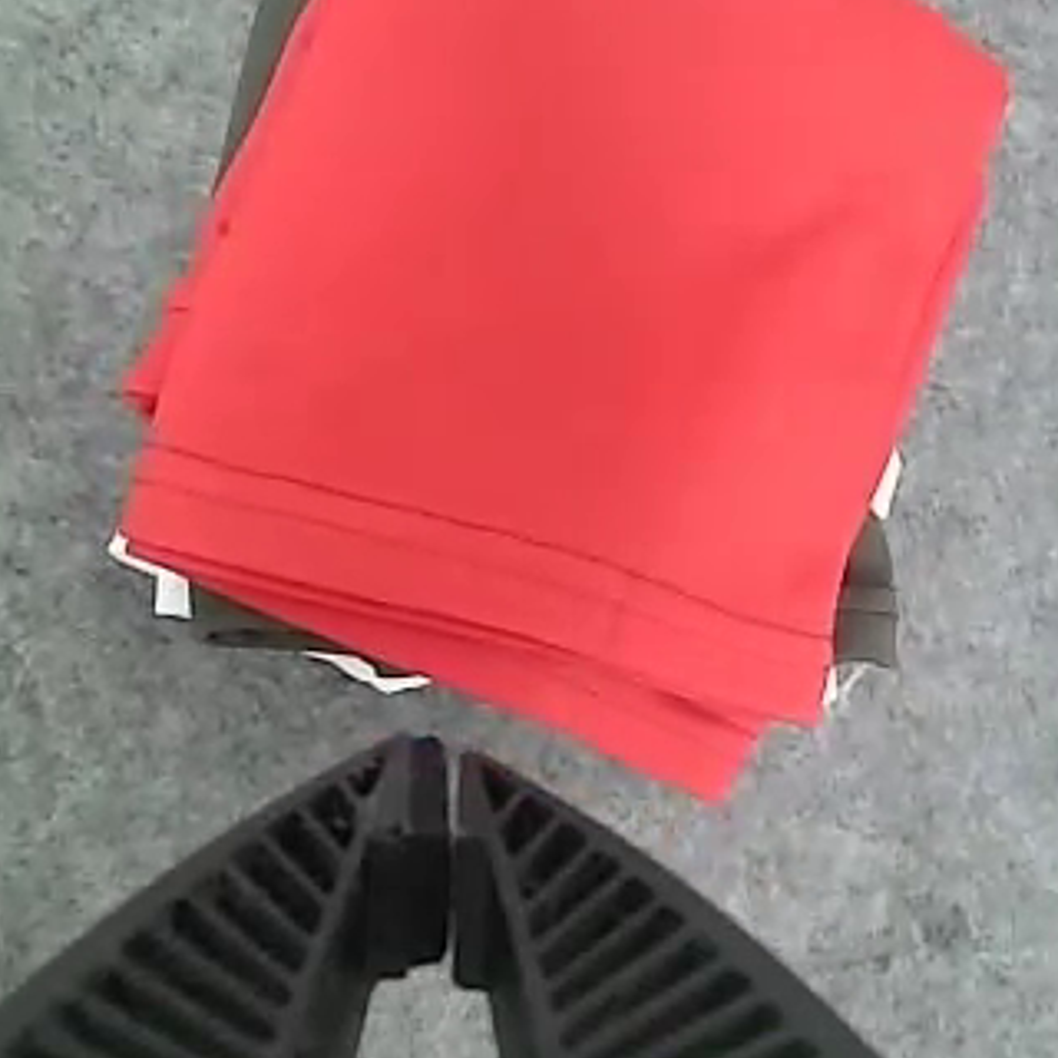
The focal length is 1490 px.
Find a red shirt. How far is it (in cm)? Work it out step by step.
Position in the image: (570, 312)
Edge pixels: (237, 148), (926, 372)
Size in pixels = √((926 - 237)² + (372 - 148)²) = 724 px
Real size ≈ 15.0 cm
Depth = focal length × real size / size in pixels = 1490 × 15.0 / 724 = 30.9 cm
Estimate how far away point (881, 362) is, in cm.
31.3
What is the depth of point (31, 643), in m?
0.303
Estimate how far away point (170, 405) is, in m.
0.272
